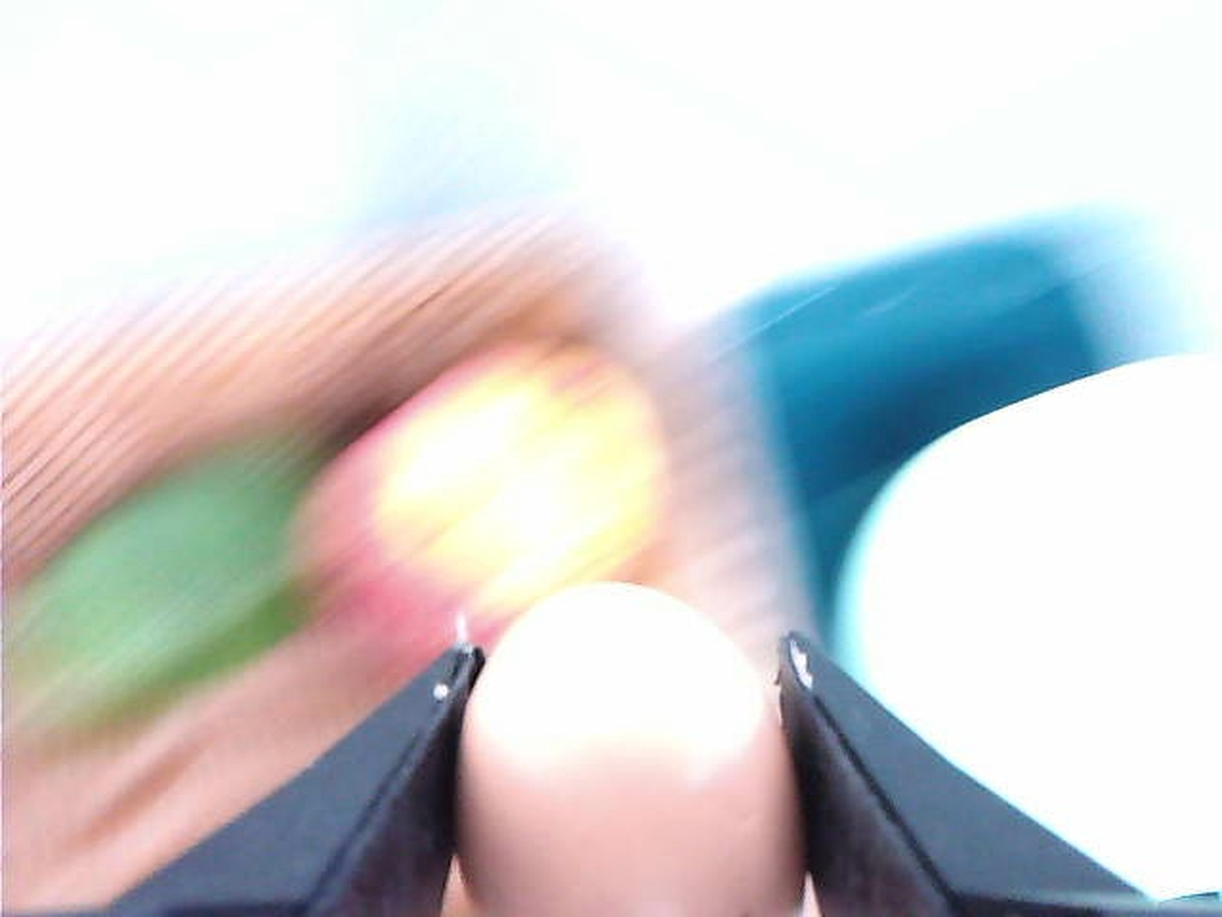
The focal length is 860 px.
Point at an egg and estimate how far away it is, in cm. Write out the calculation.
Location: (627, 765)
Edges: (461, 749), (785, 749)
Apparent size = 785 - 461 = 324 px
Real size ≈ 3.8 cm
Depth = focal length × real size / apparent size = 860 × 3.8 / 324 = 10.1 cm
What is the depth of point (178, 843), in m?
0.237
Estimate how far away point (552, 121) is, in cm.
31.8
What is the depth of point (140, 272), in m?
0.284
